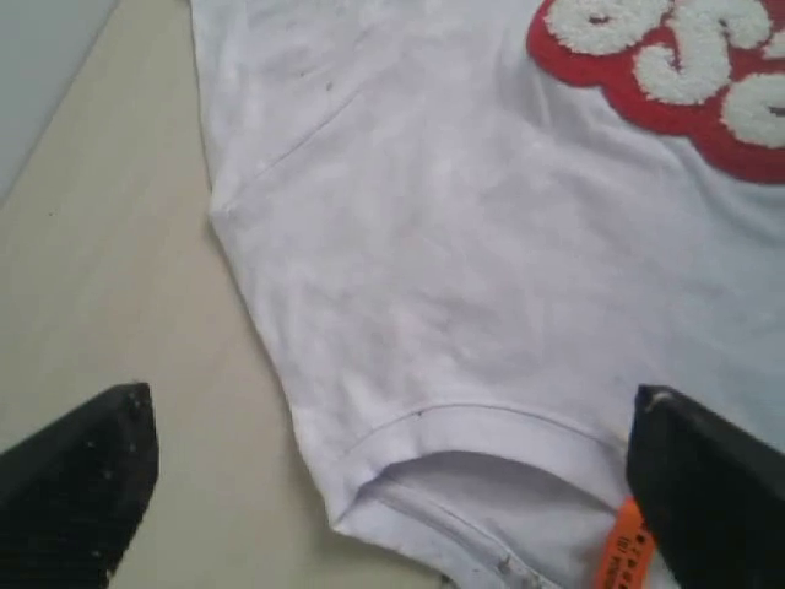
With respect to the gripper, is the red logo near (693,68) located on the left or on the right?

right

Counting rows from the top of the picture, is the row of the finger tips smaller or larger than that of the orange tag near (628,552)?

smaller

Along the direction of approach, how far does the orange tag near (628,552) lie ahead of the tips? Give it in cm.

5.0 centimeters

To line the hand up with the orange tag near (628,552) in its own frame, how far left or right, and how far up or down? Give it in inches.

right 2.9 inches, down 3.2 inches

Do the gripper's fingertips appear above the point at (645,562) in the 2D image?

yes

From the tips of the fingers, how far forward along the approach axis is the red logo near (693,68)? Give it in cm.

13.2 centimeters

